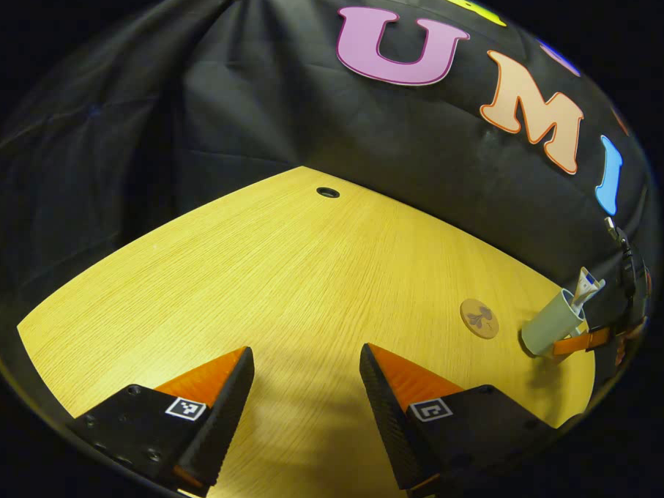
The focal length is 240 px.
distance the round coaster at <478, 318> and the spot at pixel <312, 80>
I'd say 630 mm.

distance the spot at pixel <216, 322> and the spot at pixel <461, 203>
I'd say 585 mm.

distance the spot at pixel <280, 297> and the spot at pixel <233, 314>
I'd say 52 mm.

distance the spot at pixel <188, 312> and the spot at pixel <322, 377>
I'd say 135 mm.

